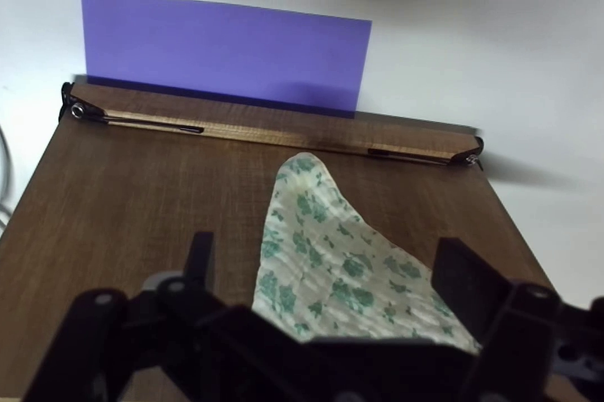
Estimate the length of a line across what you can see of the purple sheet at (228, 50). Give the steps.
Real size ~ 26.0 cm
Endpoints: (84, 33), (363, 66)
Size in the image = sqrt((363 - 84)**2 + (66 - 33)**2) = 281 px
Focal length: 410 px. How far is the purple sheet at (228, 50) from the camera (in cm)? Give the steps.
Distance from the camera = focal length * real size / size in the image = 410 * 26.0 / 281 = 37.9 cm
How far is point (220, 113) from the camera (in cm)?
36.7
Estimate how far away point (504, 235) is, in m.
0.34
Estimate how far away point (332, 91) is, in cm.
40.5
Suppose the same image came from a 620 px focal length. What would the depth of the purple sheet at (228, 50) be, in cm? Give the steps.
Distance from the camera = focal length * real size / size in the image = 620 * 26.0 / 281 = 57.4 cm
